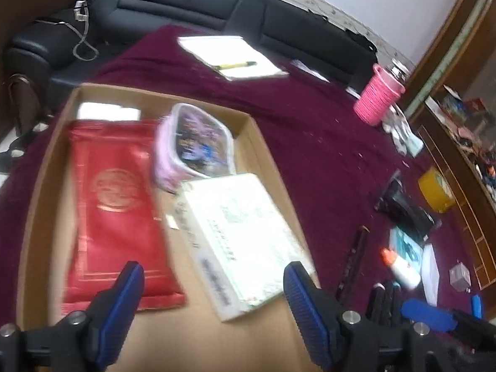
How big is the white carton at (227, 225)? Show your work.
Actual size ~ 10.1 cm
Edge pixels: (199, 178), (271, 299)
Size in pixels = sqrt((271 - 199)**2 + (299 - 178)**2) = 141 px
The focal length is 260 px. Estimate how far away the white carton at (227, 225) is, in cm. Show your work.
Depth = focal length * actual size / size in pixels = 260 * 10.1 / 141 = 18.6 cm
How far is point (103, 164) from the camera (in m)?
0.192
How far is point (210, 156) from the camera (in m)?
0.237
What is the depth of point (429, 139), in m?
1.053
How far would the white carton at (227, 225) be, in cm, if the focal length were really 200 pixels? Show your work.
Depth = focal length * actual size / size in pixels = 200 * 10.1 / 141 = 14.3 cm
